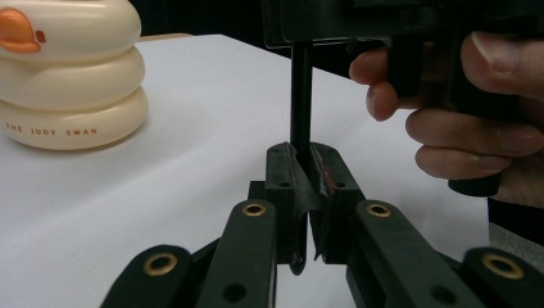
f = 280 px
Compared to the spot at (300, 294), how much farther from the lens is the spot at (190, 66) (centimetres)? 24.6
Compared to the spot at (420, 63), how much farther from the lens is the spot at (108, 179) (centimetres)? 5.2
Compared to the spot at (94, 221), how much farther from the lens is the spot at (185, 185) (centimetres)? 3.7
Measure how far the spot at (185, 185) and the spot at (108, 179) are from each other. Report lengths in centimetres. 5.1
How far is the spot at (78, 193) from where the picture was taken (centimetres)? 17.5
